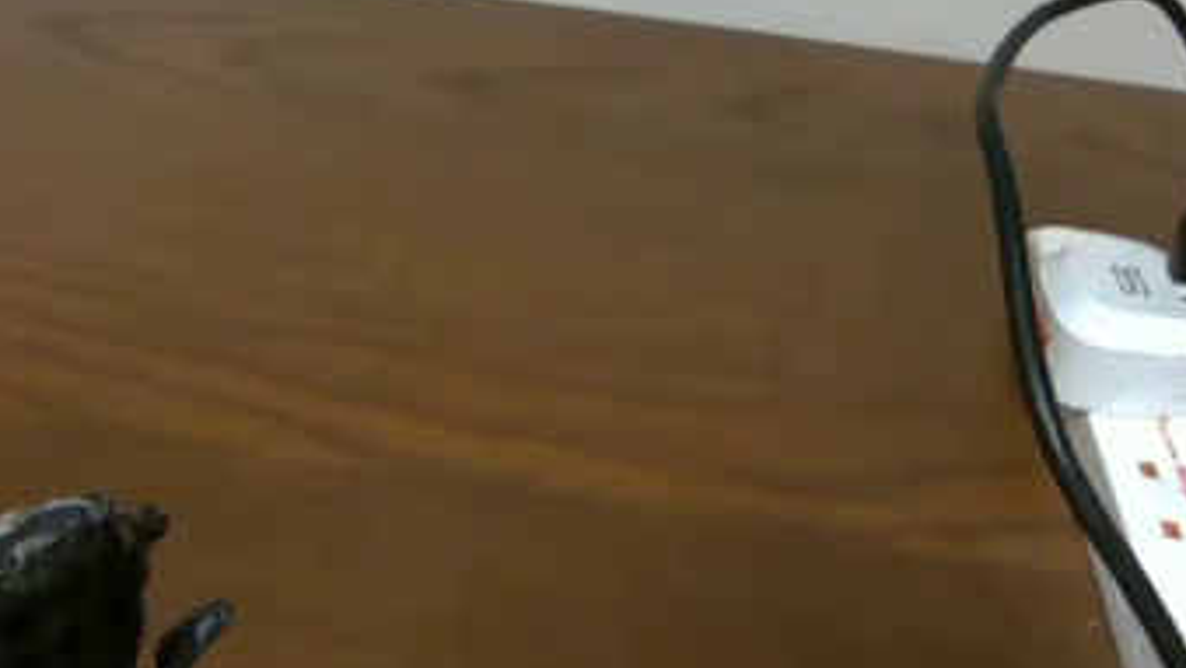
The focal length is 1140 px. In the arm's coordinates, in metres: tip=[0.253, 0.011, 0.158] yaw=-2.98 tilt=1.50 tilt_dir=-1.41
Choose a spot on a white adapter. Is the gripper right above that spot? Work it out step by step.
White adapter: at (1159, 347)
Where the gripper would land: below the picture
Offset right in the picture: about 0.148 m
Offset up in the picture: about 0.204 m
Picture right, in the arm's axes = (cos(yaw), sin(yaw)) = (cos(-2.98), sin(-2.98)) = (-0.987, -0.161)
Picture up, in the arm's axes = (-sin(yaw), cos(yaw)) = (0.161, -0.987)
Move = offset right * picture right + offset up * picture up = 0.148 * (-0.987, -0.161) + 0.204 * (0.161, -0.987) = (-0.113, -0.225) m
Goal = tip + move = (0.253, 0.011) + (-0.113, -0.225) = (0.140, -0.214) m
Length of the move = sqrt((-0.113)^2 + (-0.225)^2) = 0.252 m
Lined up (within 0.02 m)? 0.252 >= 0.02, so no
